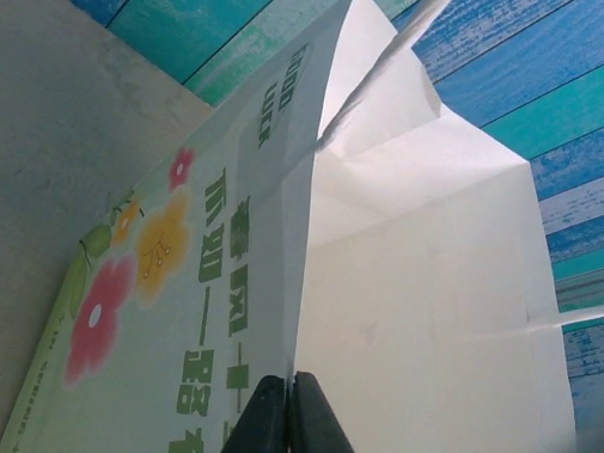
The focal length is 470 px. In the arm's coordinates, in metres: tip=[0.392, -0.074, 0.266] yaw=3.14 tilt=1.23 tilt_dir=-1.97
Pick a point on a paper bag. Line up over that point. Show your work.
Paper bag: pixel (419, 245)
Going straight down, the gripper lands at: (200, 420)
Gap right in the image ≈ 0.129 m
Gap up in the image ≈ 0.107 m
Image right, in the arm's axes = (cos(yaw), sin(yaw)) = (cos(3.14), sin(3.14)) = (-1.000, 0.002)
Image up, in the arm's axes = (-sin(yaw), cos(yaw)) = (-0.002, -1.000)
Move = gap right × image right + gap up × image up = 0.129 × (-1.000, 0.002) + 0.107 × (-0.002, -1.000) = (-0.129, -0.107) m
Target = tip + move = (0.392, -0.074) + (-0.129, -0.107) = (0.263, -0.181) m
Distance to move = √((-0.129)² + (-0.107)²) = 0.168 m
Lined up before the move (within 0.02 m)? 0.168 ≥ 0.02, so no
